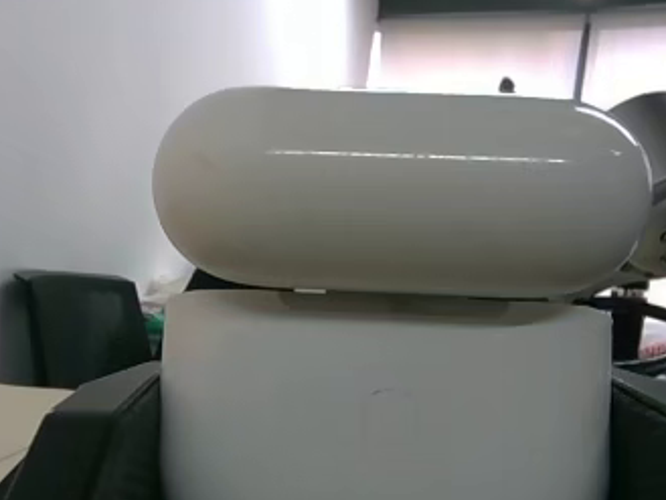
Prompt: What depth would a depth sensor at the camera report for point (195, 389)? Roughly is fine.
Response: About 0.08 m from the camera.

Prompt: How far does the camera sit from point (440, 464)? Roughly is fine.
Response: Maybe 0.08 m.

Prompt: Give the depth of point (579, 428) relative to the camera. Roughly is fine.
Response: It's 0.08 m away.

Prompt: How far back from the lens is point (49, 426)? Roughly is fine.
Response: About 0.08 m.

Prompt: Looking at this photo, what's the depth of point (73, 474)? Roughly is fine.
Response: I'd estimate 0.07 m.

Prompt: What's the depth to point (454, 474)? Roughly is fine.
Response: I'd estimate 0.08 m.

